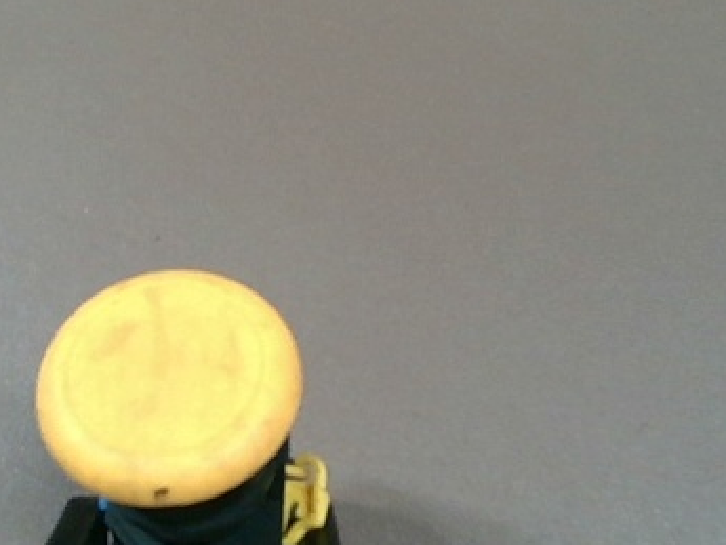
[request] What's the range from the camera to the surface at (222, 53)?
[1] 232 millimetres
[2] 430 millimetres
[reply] [1]
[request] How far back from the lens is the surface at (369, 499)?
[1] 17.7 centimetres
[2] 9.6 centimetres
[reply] [1]
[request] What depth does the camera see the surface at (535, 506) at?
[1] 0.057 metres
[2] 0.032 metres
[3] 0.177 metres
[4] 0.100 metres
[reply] [3]
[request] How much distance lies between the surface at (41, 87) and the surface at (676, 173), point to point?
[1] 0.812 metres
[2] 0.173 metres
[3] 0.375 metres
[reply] [2]
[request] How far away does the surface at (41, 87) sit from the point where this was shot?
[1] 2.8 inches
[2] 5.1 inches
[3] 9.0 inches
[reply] [3]
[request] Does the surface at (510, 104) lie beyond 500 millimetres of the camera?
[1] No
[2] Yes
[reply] [1]
